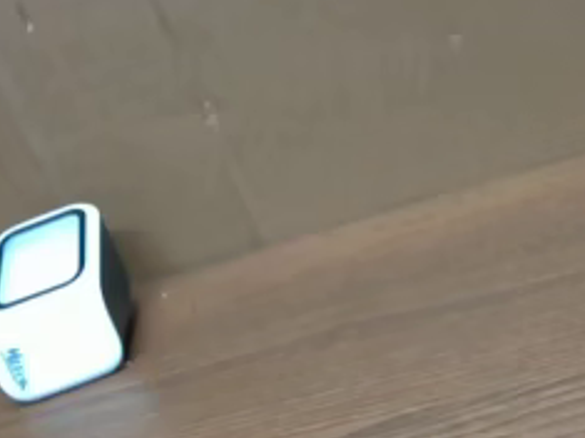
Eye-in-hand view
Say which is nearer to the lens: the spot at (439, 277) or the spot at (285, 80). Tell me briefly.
The spot at (439, 277), by the look of it.

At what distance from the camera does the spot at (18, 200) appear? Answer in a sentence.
It's about 686 millimetres away.

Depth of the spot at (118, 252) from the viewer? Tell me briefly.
About 692 millimetres from the camera.

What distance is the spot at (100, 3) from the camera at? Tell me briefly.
605 millimetres from the camera.

